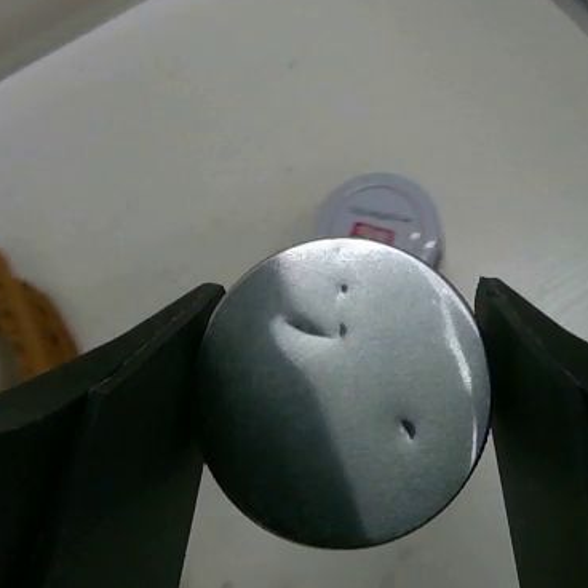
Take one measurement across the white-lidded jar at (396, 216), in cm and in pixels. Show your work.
Actual size ≈ 5.7 cm
Edge pixels: (326, 198), (439, 228)
Apparent size = sqrt((439 - 326)^2 + (228 - 198)^2) = 117 px
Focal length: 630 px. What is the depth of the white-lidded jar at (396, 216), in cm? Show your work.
Distance = focal length * actual size / apparent size = 630 * 5.7 / 117 = 30.7 cm
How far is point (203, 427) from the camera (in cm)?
11.3
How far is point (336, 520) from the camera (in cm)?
10.5
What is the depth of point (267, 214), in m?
0.421
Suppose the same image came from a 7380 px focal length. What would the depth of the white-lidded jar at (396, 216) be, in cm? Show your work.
Distance = focal length * actual size / apparent size = 7380 * 5.7 / 117 = 359.5 cm
